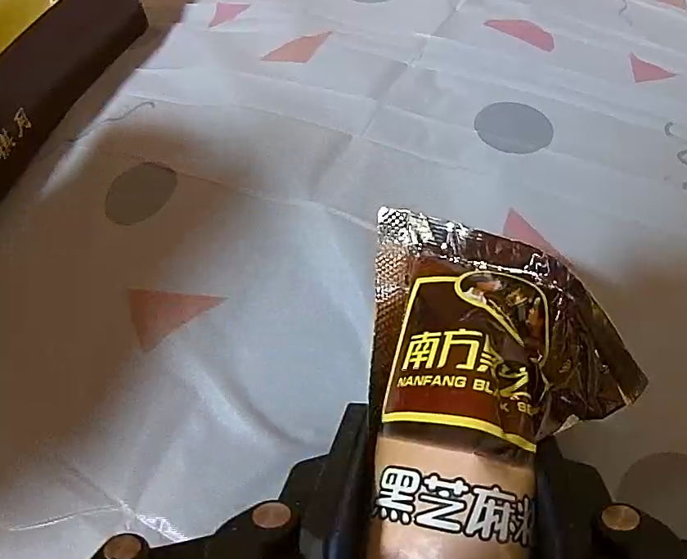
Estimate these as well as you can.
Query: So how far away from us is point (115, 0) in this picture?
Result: 23.7 cm
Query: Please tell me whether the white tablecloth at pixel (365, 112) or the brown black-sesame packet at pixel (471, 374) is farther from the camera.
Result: the white tablecloth
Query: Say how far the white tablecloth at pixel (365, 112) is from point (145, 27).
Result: 18.0 cm
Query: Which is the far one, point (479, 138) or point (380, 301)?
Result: point (479, 138)
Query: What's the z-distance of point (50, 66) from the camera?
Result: 20.7 cm
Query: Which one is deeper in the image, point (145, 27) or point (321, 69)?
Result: point (145, 27)
